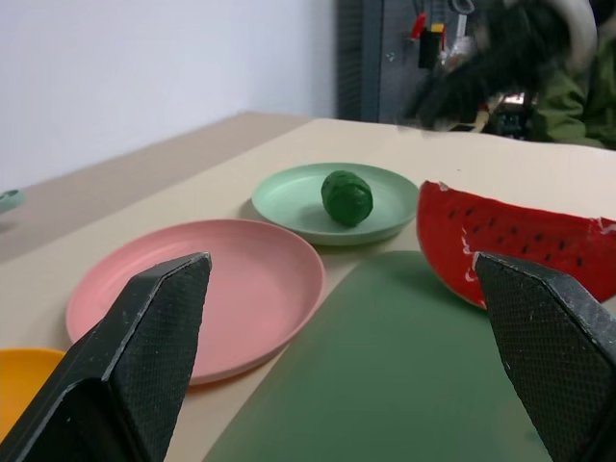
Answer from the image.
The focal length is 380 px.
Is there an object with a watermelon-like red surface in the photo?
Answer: Yes, there is.
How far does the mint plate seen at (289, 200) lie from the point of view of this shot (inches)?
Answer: 18.2 inches
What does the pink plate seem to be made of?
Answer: It seems to be made of plastic.
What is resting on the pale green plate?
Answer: A round, dark green object is resting on it.
